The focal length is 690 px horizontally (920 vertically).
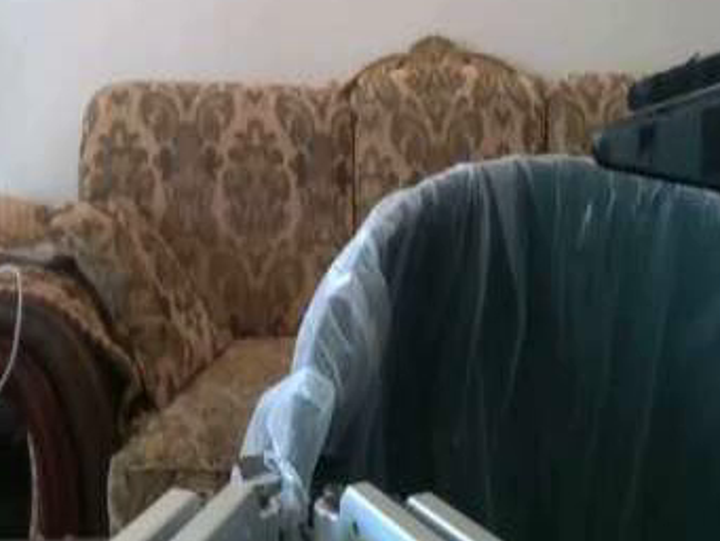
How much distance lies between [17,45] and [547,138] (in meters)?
1.56

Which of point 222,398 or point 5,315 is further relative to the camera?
point 222,398

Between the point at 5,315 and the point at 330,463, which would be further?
the point at 5,315

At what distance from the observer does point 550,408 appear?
269 millimetres

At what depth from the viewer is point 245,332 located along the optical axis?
1.81 meters

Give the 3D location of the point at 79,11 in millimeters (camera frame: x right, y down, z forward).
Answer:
(-869, -602, 1999)

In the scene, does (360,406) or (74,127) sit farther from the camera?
(74,127)

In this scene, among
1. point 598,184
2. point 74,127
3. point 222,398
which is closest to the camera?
point 598,184

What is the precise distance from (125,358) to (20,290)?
0.23 metres

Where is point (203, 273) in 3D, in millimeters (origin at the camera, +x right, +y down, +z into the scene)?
(-422, 5, 1794)

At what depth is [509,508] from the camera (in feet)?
0.89

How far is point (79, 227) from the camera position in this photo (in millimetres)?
1370

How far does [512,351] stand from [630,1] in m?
2.22

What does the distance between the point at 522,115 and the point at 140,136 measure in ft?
3.43

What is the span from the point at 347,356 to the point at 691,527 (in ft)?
0.48

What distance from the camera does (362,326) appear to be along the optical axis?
208 millimetres

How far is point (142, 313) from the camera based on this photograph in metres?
1.39

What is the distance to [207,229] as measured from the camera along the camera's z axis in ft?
5.90

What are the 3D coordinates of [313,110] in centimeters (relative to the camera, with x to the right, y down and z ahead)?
(-13.5, -32.9, 187.4)

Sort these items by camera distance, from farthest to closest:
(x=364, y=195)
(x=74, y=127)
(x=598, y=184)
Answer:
(x=74, y=127)
(x=364, y=195)
(x=598, y=184)

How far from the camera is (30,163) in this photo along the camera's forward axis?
2.03 m

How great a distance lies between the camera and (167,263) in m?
1.56

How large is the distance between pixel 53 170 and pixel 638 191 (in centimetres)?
209.0
